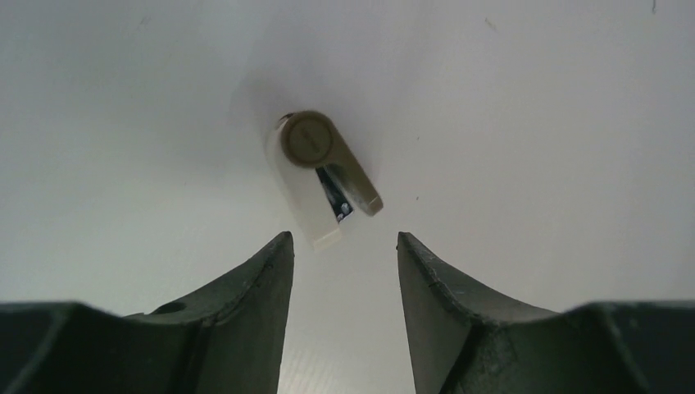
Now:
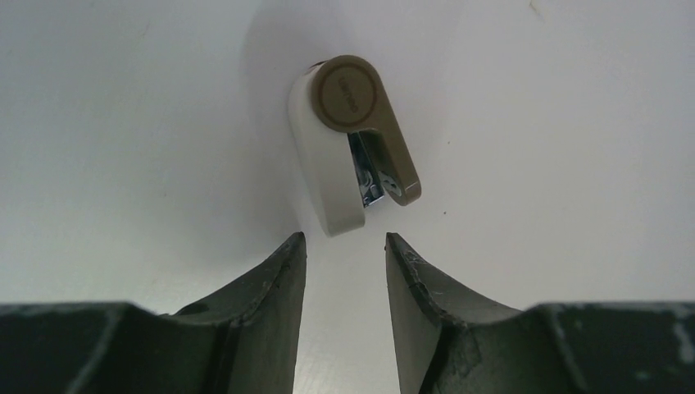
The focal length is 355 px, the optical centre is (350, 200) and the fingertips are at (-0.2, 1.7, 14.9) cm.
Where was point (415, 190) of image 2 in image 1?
[377, 203]
